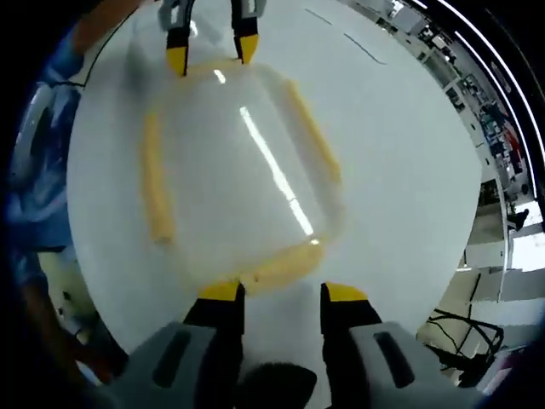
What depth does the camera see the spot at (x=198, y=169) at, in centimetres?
12.6
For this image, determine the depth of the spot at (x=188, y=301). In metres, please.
0.106
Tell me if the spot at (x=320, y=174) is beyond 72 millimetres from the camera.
yes
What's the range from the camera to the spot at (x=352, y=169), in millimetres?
162
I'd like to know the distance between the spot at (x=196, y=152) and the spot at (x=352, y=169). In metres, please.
0.141
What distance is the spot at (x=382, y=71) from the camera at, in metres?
0.247
